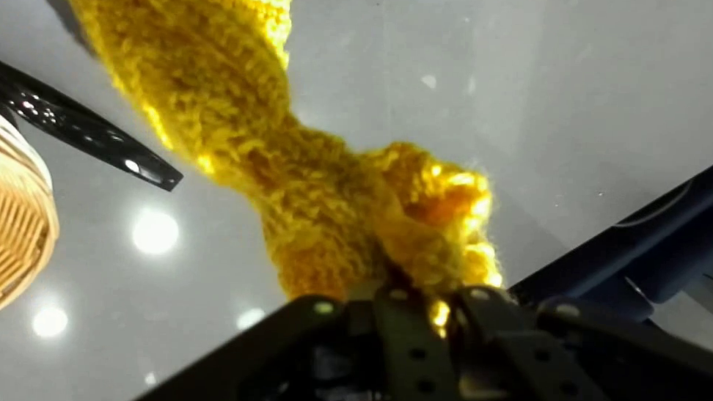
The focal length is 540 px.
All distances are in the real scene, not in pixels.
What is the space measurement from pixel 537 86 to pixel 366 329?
490mm

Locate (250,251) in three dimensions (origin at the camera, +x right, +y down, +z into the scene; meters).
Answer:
(-0.097, 0.047, 0.482)

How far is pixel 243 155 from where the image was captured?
15.3 centimetres

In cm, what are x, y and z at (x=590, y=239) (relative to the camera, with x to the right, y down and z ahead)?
(39.0, 6.6, 93.2)

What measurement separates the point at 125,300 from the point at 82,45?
22.7 centimetres

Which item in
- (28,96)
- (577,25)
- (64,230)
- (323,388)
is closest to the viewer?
(323,388)

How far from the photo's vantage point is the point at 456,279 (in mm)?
138

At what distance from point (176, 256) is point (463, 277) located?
344 millimetres

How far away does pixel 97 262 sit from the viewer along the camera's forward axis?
1.291ft

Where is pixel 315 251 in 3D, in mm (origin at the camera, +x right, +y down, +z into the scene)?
(-12, 14, 149)

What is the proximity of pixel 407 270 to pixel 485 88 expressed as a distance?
404 mm

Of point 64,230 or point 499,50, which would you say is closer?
point 64,230

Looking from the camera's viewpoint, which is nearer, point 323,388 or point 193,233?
point 323,388

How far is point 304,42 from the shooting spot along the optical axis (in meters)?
0.374

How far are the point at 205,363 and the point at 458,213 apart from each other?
0.083 m

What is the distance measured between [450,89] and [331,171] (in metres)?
0.356

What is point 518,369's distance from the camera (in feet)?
0.315

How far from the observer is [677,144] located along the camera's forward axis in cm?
85.2

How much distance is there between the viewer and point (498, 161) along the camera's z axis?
0.609 metres

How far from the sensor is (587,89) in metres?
0.610

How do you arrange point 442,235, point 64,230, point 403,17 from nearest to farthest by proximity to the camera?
point 442,235
point 64,230
point 403,17

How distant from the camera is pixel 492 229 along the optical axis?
2.337 feet

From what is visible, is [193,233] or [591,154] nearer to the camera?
[193,233]
